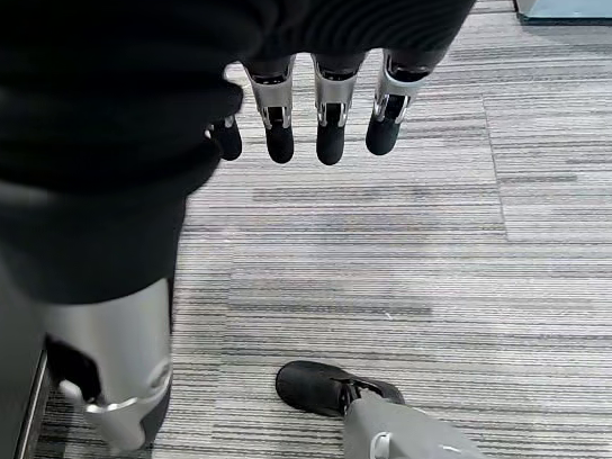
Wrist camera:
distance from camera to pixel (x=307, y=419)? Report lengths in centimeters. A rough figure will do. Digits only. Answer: 53
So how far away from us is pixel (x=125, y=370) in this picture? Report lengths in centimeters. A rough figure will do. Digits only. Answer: 8
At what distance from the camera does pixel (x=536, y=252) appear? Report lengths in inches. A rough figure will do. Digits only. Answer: 23
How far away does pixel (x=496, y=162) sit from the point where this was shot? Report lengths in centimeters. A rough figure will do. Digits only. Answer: 64
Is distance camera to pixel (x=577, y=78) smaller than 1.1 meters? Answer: Yes.
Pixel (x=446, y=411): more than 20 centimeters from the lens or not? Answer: Yes.
